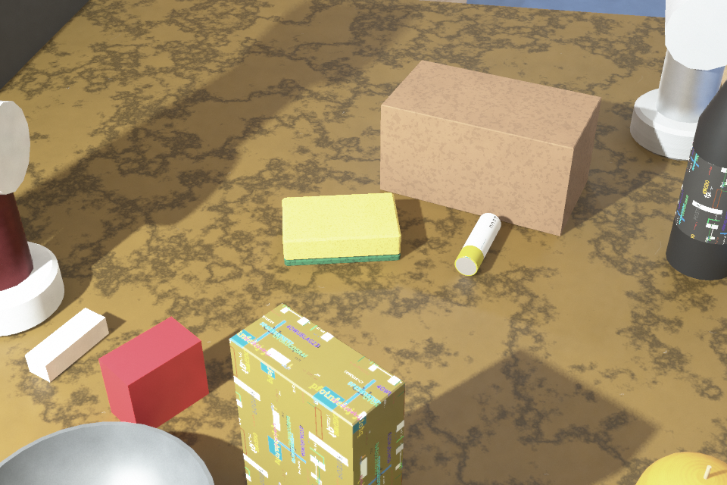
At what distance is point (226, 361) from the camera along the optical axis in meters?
0.747

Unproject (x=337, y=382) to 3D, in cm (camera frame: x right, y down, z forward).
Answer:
(-1.4, 7.5, 50.4)

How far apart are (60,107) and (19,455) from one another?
1.788 feet

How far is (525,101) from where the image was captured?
879 millimetres

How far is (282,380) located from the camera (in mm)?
510

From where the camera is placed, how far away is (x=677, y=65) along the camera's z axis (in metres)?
0.938

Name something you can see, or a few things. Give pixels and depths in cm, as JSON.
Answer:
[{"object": "block", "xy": [155, 374], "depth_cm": 66.6}, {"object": "sponge", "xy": [340, 229], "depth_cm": 83.5}]

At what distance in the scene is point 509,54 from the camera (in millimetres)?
1165

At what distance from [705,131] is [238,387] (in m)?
0.437

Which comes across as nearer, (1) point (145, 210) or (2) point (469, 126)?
(2) point (469, 126)

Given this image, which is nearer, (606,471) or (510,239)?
(606,471)

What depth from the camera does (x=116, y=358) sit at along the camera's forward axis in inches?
26.44

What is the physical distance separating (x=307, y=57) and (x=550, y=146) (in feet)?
1.425

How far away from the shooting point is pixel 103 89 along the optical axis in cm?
109.7

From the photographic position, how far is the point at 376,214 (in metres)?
0.853

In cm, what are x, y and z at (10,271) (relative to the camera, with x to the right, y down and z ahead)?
(-28.3, 2.3, 75.6)

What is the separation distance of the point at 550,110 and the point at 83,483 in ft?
1.681

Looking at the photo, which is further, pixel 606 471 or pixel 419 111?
pixel 419 111
